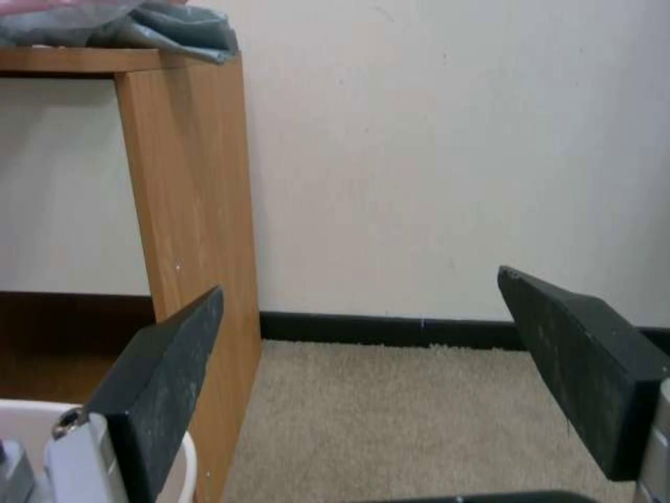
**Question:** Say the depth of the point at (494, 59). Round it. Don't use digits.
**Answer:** sixty-two centimetres

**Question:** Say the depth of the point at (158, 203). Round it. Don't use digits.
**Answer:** thirty-three centimetres

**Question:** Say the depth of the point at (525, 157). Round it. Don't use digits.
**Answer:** sixty-seven centimetres

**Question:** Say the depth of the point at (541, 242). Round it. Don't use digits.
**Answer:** seventy-three centimetres

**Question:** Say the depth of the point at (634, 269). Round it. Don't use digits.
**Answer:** seventy-five centimetres

